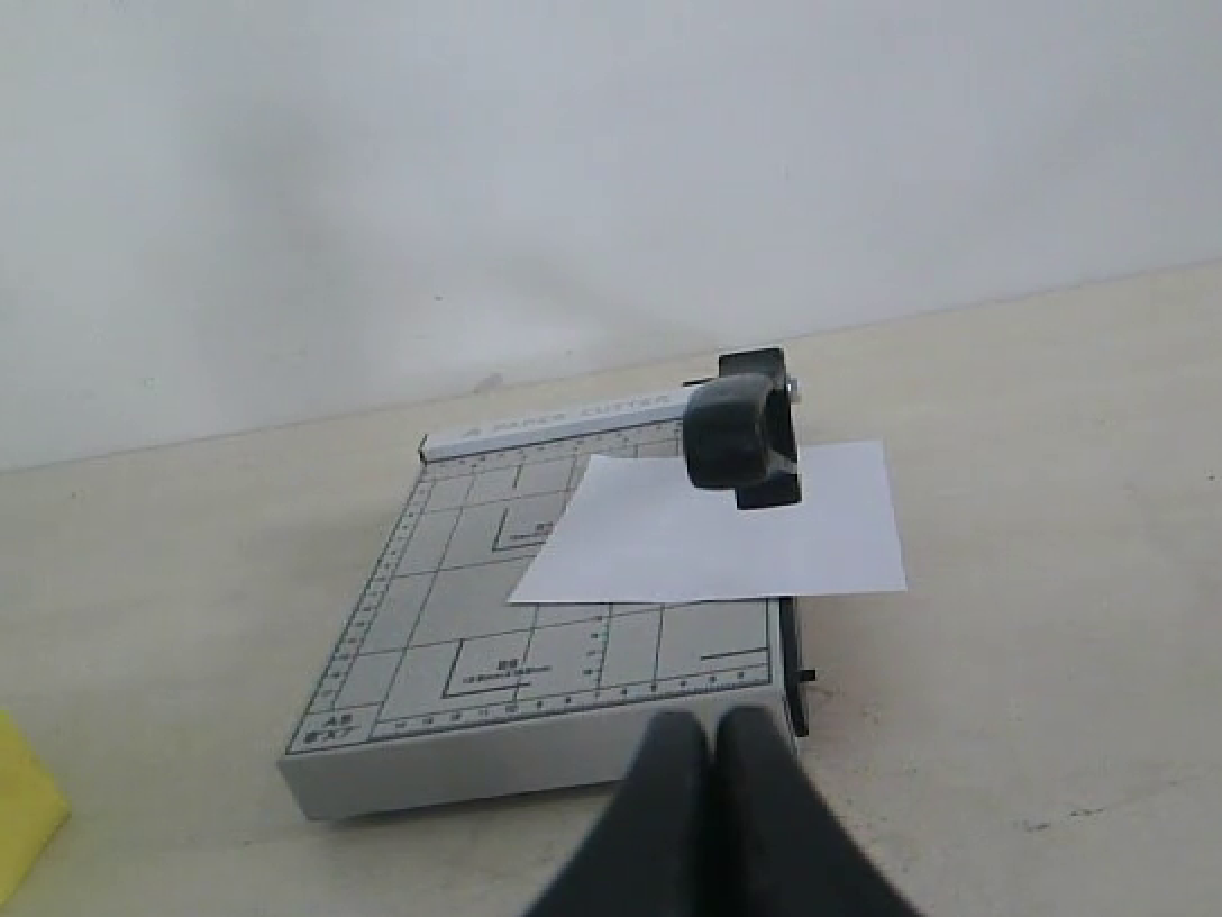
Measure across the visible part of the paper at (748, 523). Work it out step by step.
Physical size ≈ 14.5 cm
Opposite edges: (552, 535), (893, 515)
Size in pixels = √((893 - 552)² + (535 - 515)²) = 342 px
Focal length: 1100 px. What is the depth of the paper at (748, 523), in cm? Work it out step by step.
Depth = focal length · physical size / size in pixels = 1100 · 14.5 / 342 = 46.6 cm
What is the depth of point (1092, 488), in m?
0.48
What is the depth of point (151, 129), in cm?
63.2
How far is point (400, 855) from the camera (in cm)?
38.8
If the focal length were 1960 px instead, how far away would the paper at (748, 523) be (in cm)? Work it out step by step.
Depth = focal length · physical size / size in pixels = 1960 · 14.5 / 342 = 83.1 cm
